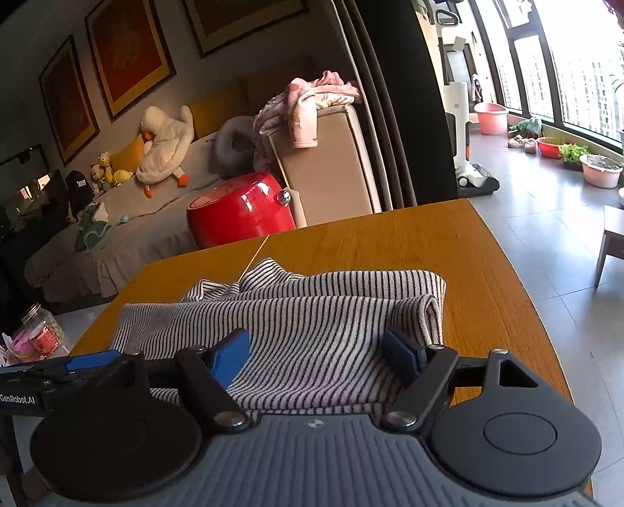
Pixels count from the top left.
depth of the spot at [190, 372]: 7 centimeters
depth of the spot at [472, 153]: 217 centimeters
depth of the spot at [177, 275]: 39 centimeters
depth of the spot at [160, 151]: 147 centimeters
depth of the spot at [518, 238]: 107 centimeters
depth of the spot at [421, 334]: 13 centimeters
